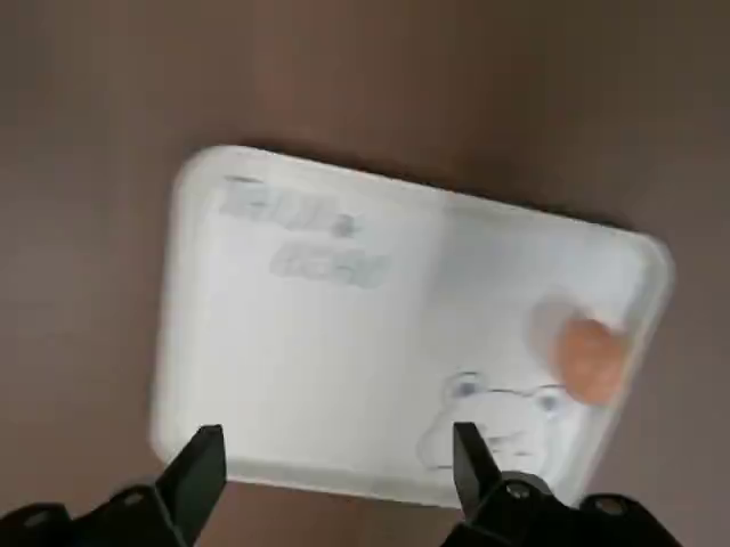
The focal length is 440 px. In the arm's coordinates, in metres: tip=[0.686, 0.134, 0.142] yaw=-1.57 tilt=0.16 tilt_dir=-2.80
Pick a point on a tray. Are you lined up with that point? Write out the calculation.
Tray: at (343, 331)
Going straight down, the gripper lands at: (342, 305)
Offset right in the image ≈ 0.001 m
Offset up in the image ≈ -0.018 m
Image right, in the arm's axes = (cos(yaw), sin(yaw)) = (cos(-1.57), sin(-1.57)) = (0.001, -1.000)
Image up, in the arm's axes = (-sin(yaw), cos(yaw)) = (1.000, 0.001)
Move = offset right · image right + offset up · image up = 0.001 · (0.001, -1.000) + (-0.018) · (1.000, 0.001) = (-0.018, -0.001) m
Target = tip + move = (0.686, 0.134) + (-0.018, -0.001) = (0.668, 0.133) m
Distance to move = √((-0.018)² + (-0.001)²) = 0.018 m
Lined up (within 0.02 m)? 0.018 < 0.02, so yes
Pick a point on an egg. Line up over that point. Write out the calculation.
Egg: at (587, 357)
Going straight down, the gripper lands at: (342, 305)
Offset right in the image ≈ 0.154 m
Offset up in the image ≈ -0.031 m
Image right, in the arm's axes = (cos(yaw), sin(yaw)) = (cos(-1.57), sin(-1.57)) = (0.001, -1.000)
Image up, in the arm's axes = (-sin(yaw), cos(yaw)) = (1.000, 0.001)
Move = offset right · image right + offset up · image up = 0.154 · (0.001, -1.000) + (-0.031) · (1.000, 0.001) = (-0.031, -0.154) m
Target = tip + move = (0.686, 0.134) + (-0.031, -0.154) = (0.655, -0.020) m
Distance to move = √((-0.031)² + (-0.154)²) = 0.157 m
Already lined up (within 0.02 m)? 0.157 ≥ 0.02, so no
